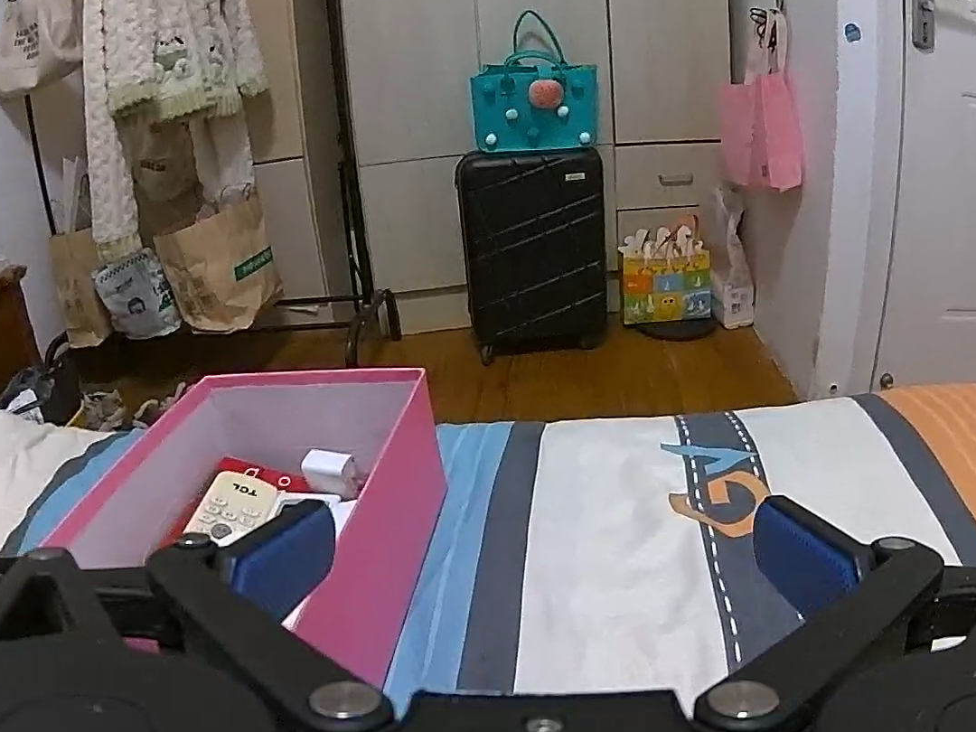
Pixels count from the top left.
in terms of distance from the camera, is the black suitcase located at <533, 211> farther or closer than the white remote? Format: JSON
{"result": "farther"}
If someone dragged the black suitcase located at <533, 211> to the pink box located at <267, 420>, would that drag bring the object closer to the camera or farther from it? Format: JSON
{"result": "closer"}
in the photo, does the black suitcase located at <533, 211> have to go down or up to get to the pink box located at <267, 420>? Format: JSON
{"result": "down"}
